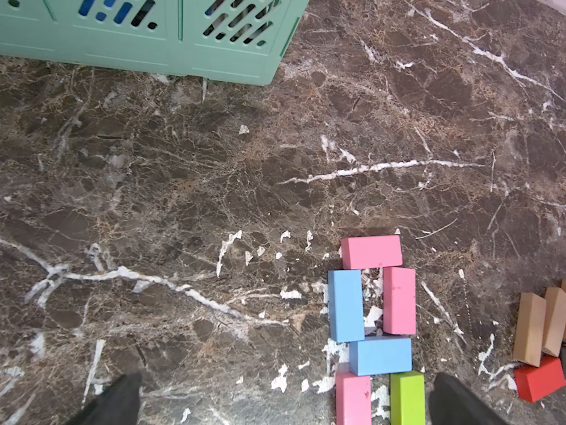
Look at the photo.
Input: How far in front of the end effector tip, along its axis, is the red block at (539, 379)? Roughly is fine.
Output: about 0.17 m
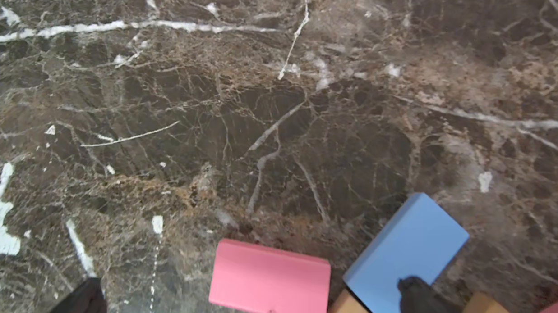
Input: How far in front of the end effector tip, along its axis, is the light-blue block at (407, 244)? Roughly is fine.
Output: about 0.05 m
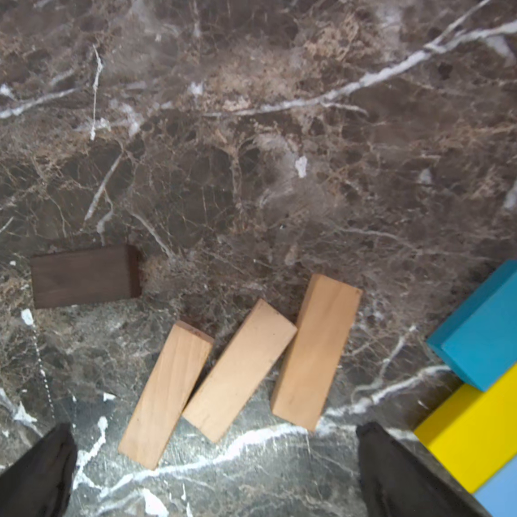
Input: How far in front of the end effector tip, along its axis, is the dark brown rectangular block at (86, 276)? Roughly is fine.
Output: about 0.09 m
